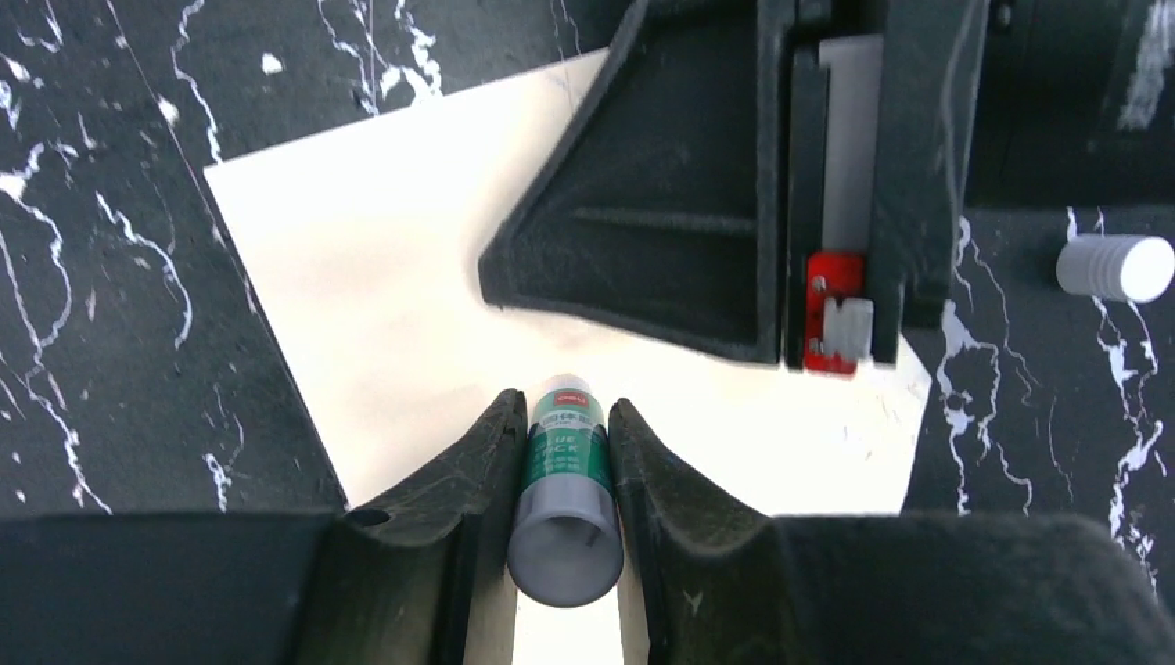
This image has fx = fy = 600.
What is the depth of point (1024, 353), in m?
0.202
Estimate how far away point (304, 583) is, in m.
0.035
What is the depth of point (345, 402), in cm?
16.3
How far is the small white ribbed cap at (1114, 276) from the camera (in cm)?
18.8
